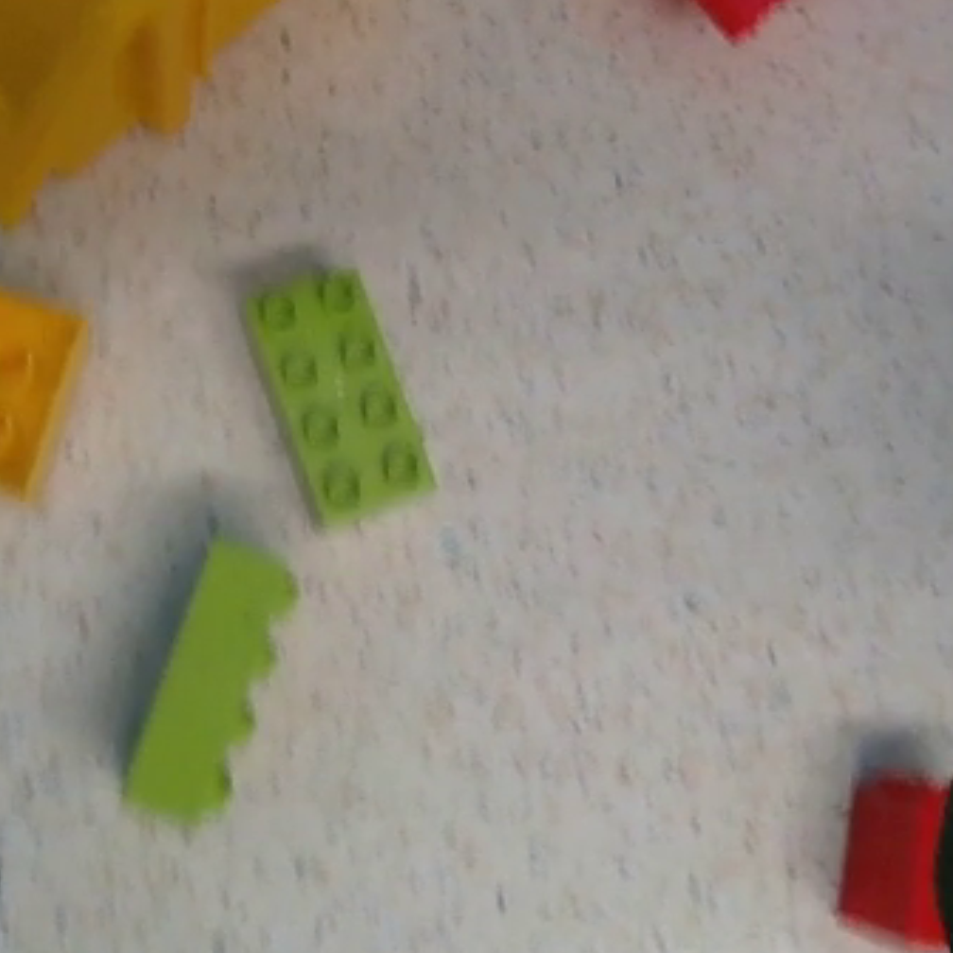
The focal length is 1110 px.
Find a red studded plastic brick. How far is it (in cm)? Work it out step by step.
Location: (894, 818)
Endpoints: (892, 775), (892, 934)
Size in the image = 934 - 775 = 159 px
True size ≈ 4.1 cm
Depth = focal length * true size / size in the image = 1110 * 4.1 / 159 = 28.6 cm
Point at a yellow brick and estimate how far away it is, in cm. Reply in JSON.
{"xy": [7, 361], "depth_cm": 26.6}
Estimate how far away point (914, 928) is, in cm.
28.4
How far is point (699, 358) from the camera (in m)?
0.331
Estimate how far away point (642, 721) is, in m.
0.308
